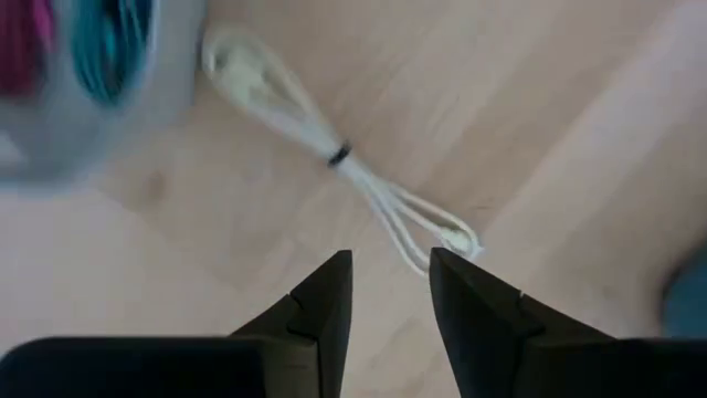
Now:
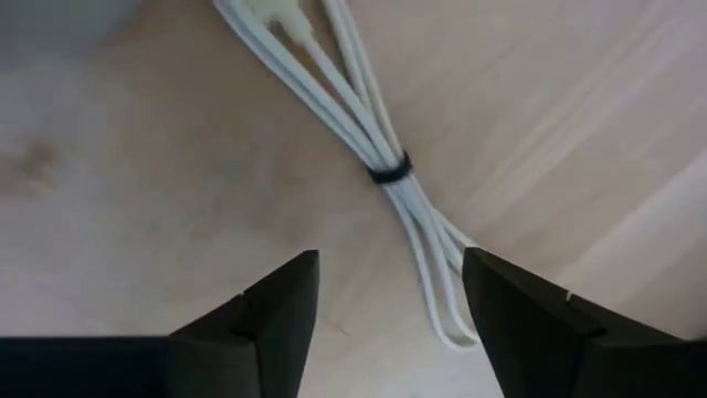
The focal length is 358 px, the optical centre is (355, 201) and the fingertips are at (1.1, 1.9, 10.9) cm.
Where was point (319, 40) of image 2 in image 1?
[277, 91]
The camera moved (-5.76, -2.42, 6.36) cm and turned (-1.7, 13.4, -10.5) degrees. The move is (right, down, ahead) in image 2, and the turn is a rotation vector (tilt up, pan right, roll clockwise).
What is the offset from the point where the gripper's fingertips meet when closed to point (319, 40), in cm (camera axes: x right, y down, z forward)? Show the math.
Same point in image 1: (277, 91)
Lens distortion: small
Without the rotation = (277, 91) rotated by (1.7, -13.4, 10.5) degrees = (207, 49)
Parallax in x = 207 - 319 = -112 px
Pixels from centre = 207 - 355 = -148 px
Depth = (focal length * move right - pixels from centre * move ahead) / parallax = (358 * (-5.76) - (-148) * 6.36) / (-112) = (-2062.08 - (-941.28)) / (-112) = -1120.8 / (-112) = 10.0 cm
Right of the camera = (x - centre x) * depth / focal length = (319 - 355) * 10.0 / 358 = -1.0 cm
Down from the camera = (y - centre y) * depth / focal length = (40 - 201) * 10.0 / 358 = -4.5 cm
Offset = (right, down, depth) - fingertips = (-1.0, -4.5, 10.0) - (1.1, 1.9, 10.9) = (-2.1, -6.4, -0.9) cm
Between the fingers? no
